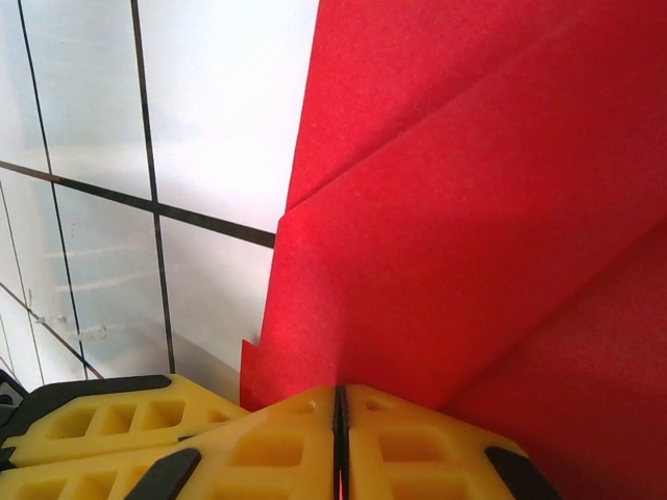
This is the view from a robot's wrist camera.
farther from camera (point [176, 292] vs point [328, 381]) = Point [176, 292].
distance camera to point [327, 180] = 81 mm.
point [520, 310] depth value = 62 mm.
point [151, 139] minus point [363, 104] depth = 56 mm.
true distance point [176, 292] to point [151, 139] = 50 mm.
point [327, 180] distance from point [520, 310] = 42 mm.
